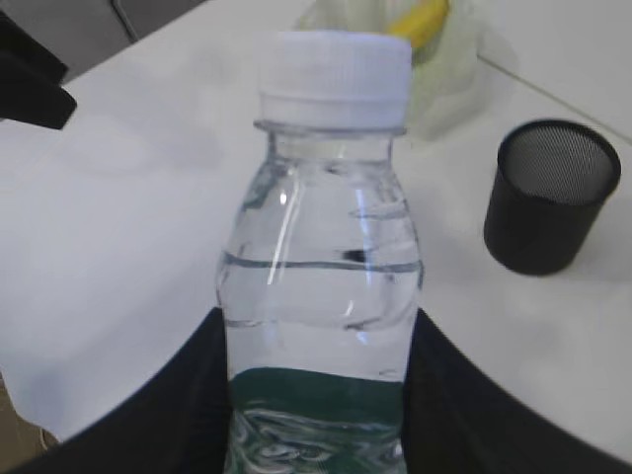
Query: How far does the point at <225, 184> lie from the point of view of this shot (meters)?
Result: 0.544 meters.
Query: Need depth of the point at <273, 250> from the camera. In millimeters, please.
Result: It's roughly 94 millimeters from the lens.
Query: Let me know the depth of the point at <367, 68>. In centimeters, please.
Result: It's 8.8 centimeters away.
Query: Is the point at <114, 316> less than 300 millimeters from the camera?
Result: no
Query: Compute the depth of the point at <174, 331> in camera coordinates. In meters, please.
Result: Roughly 0.453 meters.
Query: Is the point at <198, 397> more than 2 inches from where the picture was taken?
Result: yes
